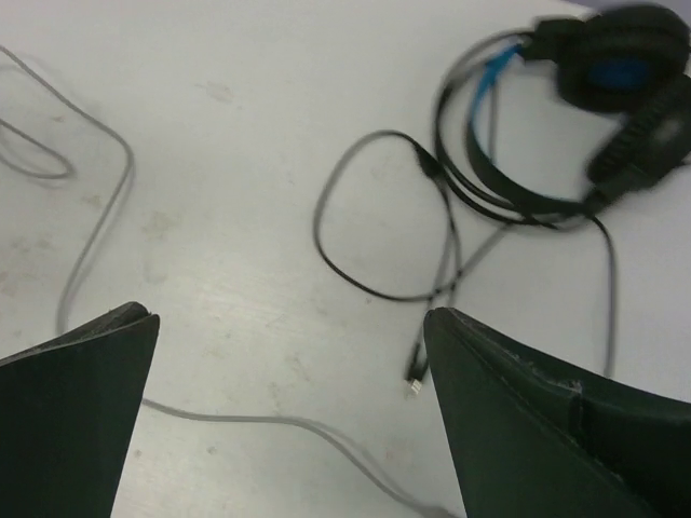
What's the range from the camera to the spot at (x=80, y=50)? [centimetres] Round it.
45
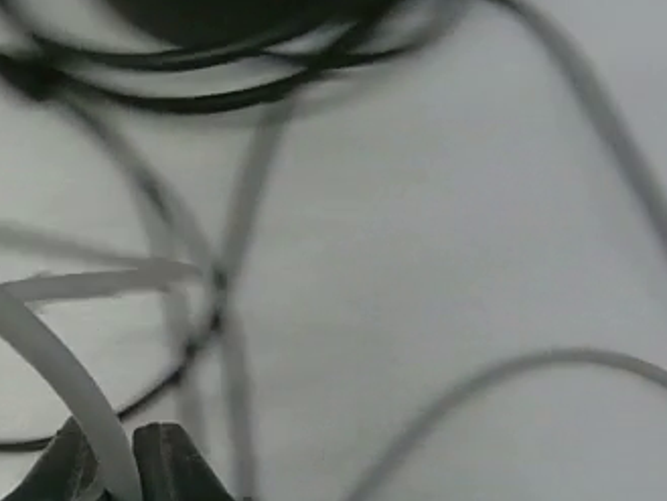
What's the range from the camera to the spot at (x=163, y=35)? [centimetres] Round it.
30
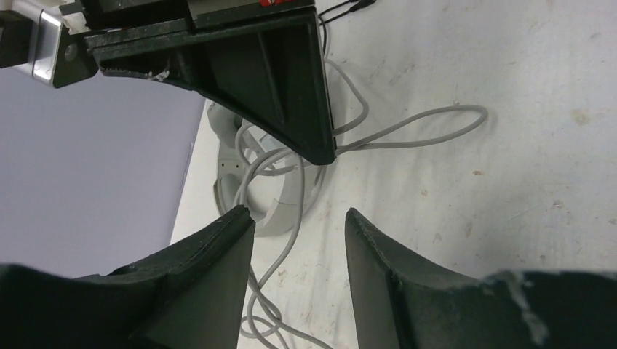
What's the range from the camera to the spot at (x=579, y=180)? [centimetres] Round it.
19
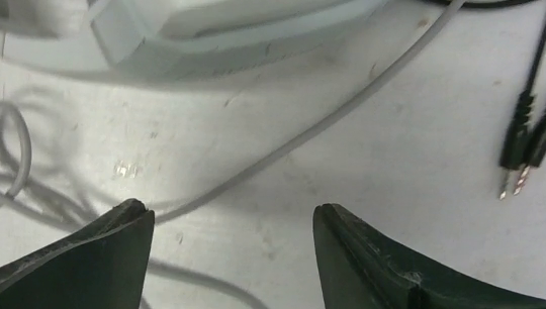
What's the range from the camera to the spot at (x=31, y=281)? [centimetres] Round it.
7
